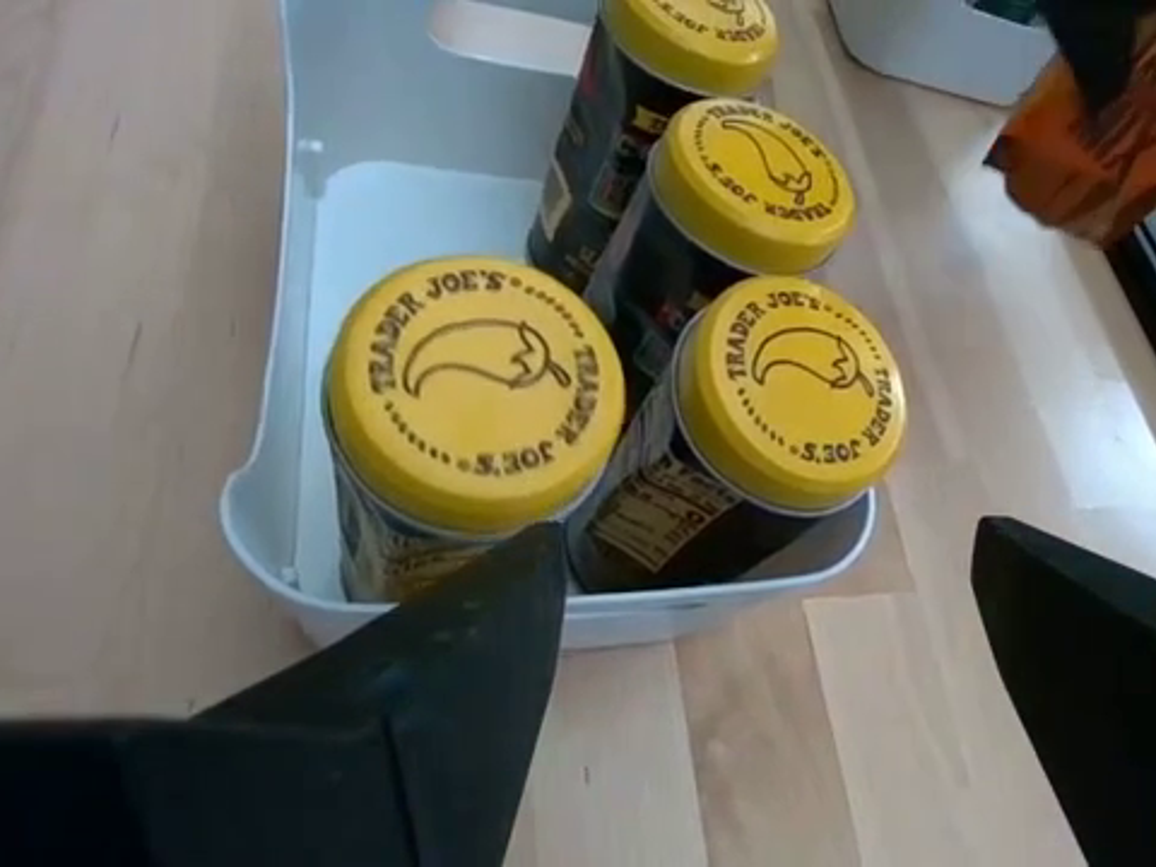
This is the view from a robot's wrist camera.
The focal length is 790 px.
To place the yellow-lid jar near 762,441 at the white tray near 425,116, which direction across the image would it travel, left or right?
left

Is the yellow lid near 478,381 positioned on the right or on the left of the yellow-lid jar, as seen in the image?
left

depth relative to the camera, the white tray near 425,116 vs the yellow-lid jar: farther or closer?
farther

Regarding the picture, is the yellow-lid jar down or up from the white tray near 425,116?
down

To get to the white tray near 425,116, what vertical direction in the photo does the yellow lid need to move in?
up

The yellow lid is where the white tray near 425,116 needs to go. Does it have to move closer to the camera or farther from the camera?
closer

